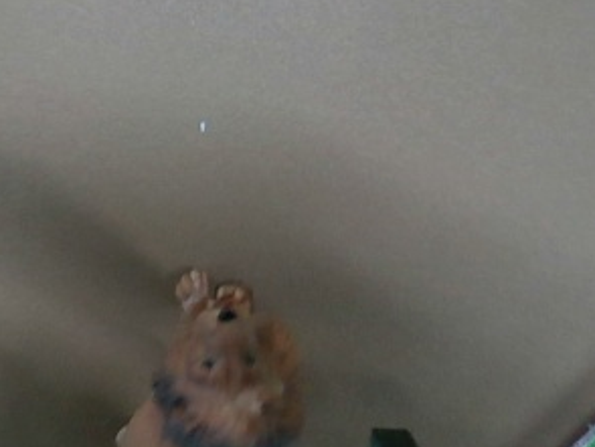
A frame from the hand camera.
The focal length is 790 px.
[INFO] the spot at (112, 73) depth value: 209 millimetres
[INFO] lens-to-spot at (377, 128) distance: 221 millimetres
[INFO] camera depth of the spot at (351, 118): 219 millimetres
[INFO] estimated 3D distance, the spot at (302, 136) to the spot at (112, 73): 55 millimetres
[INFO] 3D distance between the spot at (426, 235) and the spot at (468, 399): 51 millimetres
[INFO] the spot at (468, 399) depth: 243 millimetres
